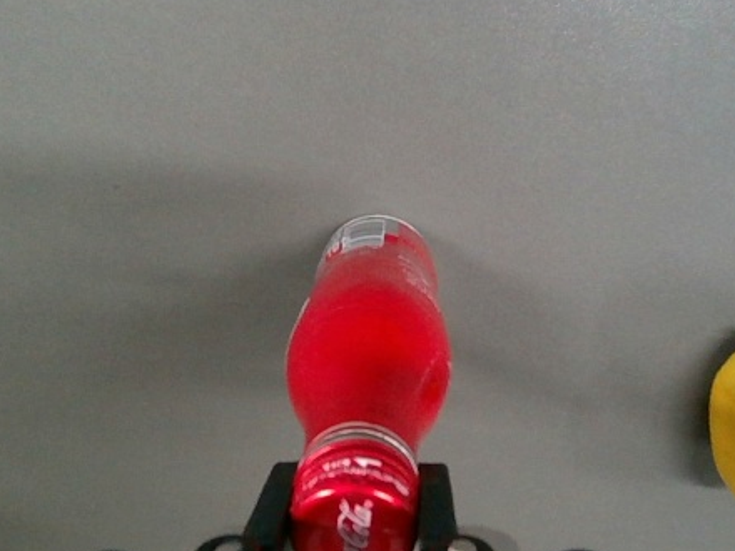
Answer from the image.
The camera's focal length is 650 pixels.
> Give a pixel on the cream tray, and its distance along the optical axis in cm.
I don't see any cream tray in this image.
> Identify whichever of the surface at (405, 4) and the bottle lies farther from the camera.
the surface at (405, 4)
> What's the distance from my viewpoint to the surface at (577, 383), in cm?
31.4cm
